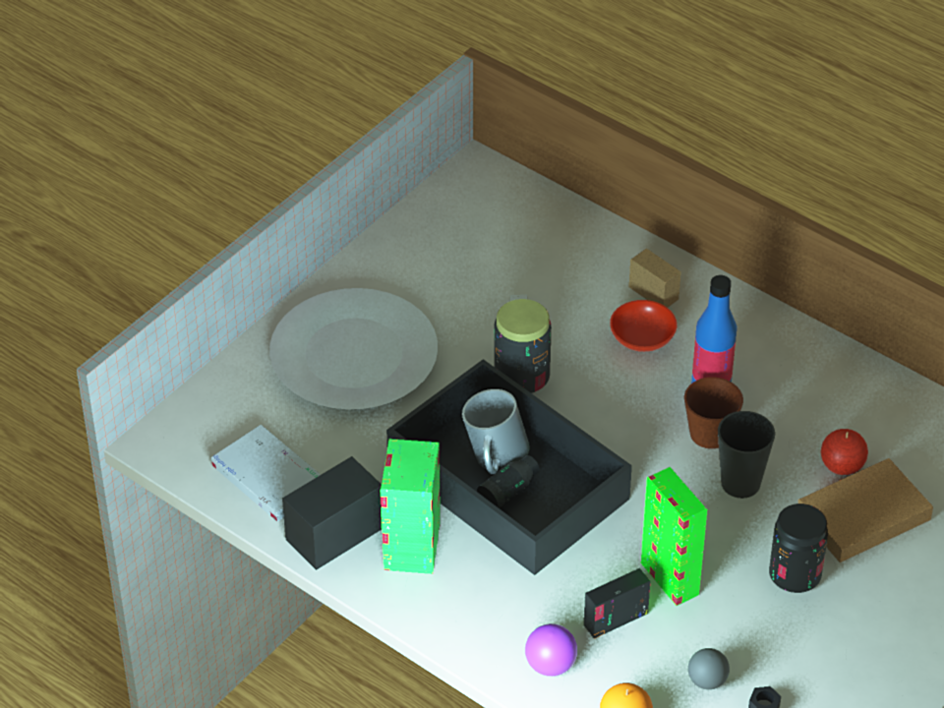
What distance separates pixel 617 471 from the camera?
12.284 ft

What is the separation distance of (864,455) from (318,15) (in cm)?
242.1

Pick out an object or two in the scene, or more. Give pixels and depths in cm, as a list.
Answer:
- box (332, 512): 366.6 cm
- jar (798, 548): 361.3 cm

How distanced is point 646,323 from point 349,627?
3.118ft

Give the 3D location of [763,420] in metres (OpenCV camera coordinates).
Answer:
(0.420, 0.096, 3.768)

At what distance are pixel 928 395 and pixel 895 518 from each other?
283 mm

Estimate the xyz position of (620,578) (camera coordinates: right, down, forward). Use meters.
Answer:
(0.206, 0.310, 3.609)

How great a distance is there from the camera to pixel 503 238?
13.733 feet

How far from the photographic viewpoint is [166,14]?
5858mm

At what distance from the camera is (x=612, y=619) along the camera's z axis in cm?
361.9

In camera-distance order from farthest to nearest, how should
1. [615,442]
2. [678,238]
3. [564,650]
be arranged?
[678,238] > [615,442] > [564,650]

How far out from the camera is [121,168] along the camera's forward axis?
216.68 inches

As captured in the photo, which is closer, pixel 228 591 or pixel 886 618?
pixel 886 618

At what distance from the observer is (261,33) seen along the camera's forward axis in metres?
5.810

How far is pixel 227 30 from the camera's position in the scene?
5817mm

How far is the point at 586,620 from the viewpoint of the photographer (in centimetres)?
362.9

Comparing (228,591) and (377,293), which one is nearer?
(377,293)

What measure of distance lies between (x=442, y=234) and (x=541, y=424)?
1.537 ft
